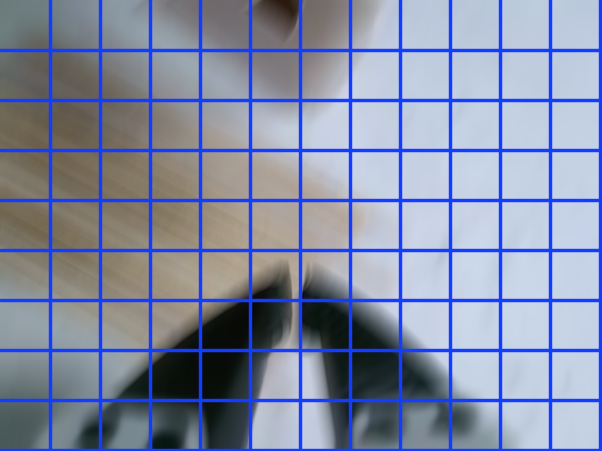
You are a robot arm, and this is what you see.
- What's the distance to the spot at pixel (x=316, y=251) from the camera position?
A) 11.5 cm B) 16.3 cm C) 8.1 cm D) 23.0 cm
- D
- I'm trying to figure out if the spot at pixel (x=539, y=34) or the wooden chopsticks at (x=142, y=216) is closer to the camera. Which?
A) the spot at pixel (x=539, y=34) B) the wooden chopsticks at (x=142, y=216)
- B
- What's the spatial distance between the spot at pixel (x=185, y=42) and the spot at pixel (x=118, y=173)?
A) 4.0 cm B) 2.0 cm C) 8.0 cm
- C
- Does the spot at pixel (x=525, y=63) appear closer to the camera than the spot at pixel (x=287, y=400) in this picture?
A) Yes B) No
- B
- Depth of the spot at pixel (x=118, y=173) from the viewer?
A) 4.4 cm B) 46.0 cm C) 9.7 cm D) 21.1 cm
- D
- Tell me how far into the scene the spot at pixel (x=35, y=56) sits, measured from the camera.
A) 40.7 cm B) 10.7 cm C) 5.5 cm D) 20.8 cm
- D
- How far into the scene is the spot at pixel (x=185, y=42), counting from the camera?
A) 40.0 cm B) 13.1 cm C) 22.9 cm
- C
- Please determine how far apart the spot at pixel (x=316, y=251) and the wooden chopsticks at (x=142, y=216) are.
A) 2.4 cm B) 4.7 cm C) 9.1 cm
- C
